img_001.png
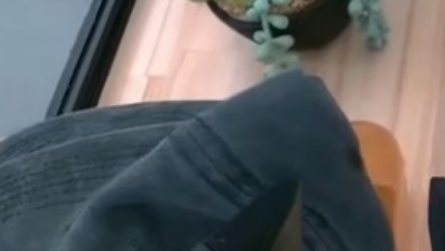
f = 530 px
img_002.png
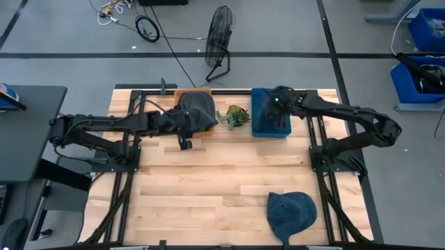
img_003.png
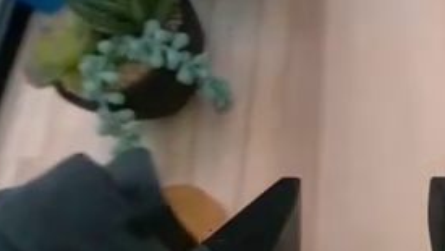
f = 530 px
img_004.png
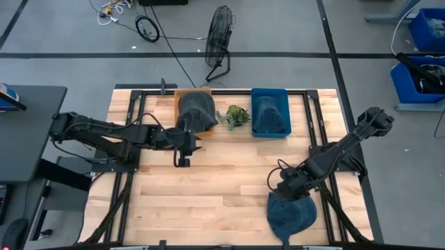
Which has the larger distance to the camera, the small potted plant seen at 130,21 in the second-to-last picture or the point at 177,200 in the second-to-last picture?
The small potted plant seen at 130,21 in the second-to-last picture
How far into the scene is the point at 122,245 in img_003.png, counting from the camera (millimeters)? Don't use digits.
Two hundred five millimetres
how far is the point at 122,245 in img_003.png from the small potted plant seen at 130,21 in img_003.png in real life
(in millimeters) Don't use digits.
One hundred fifty millimetres
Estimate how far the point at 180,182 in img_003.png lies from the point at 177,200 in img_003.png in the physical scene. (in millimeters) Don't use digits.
Ninety-eight millimetres
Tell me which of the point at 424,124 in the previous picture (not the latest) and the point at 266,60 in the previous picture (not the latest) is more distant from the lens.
The point at 266,60 in the previous picture (not the latest)
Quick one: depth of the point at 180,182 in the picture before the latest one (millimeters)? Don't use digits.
Three hundred forty-nine millimetres
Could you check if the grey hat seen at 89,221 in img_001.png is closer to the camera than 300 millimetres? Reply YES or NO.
YES
